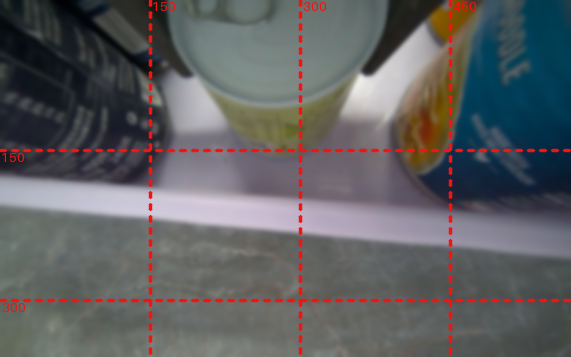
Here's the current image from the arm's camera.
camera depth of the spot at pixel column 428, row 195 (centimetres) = 11.6
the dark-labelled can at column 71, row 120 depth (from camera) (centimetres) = 7.8
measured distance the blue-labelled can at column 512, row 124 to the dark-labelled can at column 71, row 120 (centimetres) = 15.2
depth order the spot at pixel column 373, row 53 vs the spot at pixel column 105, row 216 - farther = spot at pixel column 105, row 216
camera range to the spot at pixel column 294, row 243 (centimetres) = 11.9
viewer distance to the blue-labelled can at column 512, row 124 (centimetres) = 6.3
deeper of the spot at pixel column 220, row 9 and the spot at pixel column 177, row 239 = spot at pixel column 177, row 239
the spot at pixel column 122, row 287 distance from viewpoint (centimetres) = 12.3
